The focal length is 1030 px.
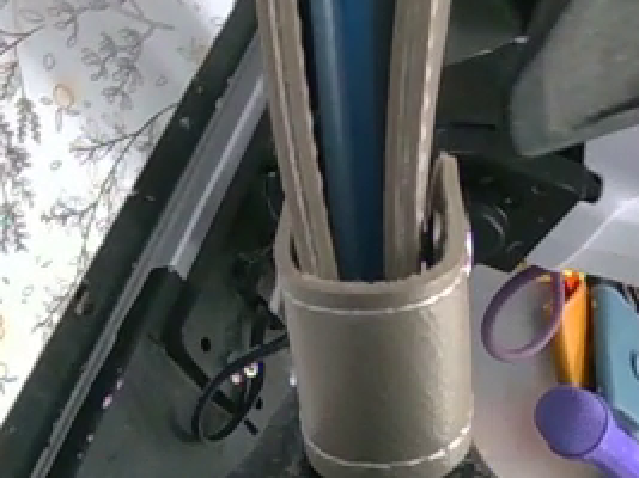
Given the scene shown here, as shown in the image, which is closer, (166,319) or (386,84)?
(386,84)

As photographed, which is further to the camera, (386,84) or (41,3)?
(41,3)

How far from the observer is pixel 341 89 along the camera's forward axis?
0.10m

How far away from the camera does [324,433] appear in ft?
0.35

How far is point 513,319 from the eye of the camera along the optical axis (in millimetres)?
708

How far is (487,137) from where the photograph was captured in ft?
1.23

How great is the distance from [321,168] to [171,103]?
35.5 centimetres

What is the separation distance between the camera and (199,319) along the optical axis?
42.1 cm

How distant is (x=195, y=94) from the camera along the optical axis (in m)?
0.46

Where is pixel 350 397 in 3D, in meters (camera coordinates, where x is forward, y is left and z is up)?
(0.102, -0.003, -0.016)

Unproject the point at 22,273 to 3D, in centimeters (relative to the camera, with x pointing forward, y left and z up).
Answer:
(36.1, 10.2, -1.2)

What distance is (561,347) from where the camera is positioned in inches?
29.43

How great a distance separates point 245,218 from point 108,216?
0.07 metres

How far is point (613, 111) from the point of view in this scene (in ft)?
0.57

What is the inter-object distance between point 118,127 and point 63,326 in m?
0.09

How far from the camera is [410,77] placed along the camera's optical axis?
9.7 centimetres

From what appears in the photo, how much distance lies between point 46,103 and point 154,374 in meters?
0.11

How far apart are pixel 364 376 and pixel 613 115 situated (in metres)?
0.09

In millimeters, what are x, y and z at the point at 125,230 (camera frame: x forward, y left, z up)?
(413, 76, 3)

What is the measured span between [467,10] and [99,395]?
8.62 inches
